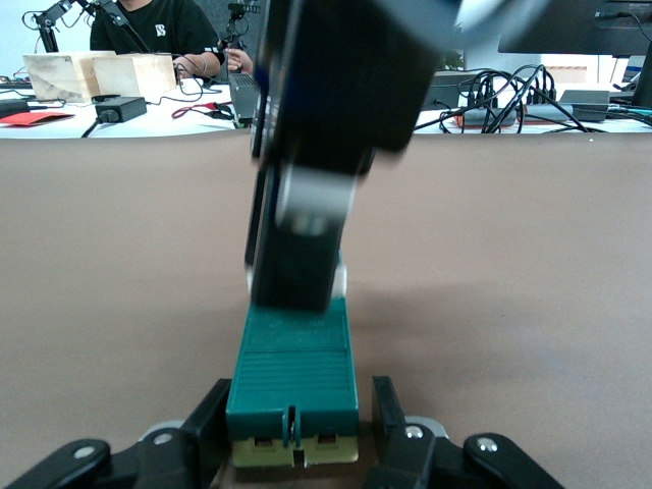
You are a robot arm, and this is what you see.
Prompt: distance from fingertips to the green block @ column 293, row 372, in cm? Roughly is fine.
Response: 4

